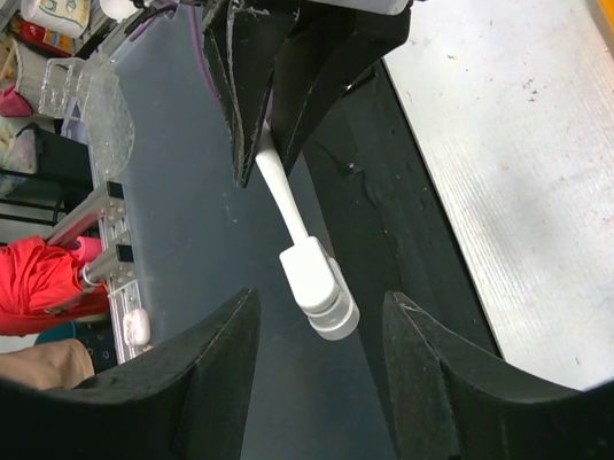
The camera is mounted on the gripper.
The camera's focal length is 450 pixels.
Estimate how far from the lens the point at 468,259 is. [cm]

43.0 centimetres.

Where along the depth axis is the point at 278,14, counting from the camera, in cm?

15.0 centimetres.

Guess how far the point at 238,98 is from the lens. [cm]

19.4 centimetres.

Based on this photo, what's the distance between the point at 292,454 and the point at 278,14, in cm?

50.3 centimetres.

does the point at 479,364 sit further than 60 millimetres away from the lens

Yes.

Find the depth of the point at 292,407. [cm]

53.3 centimetres.

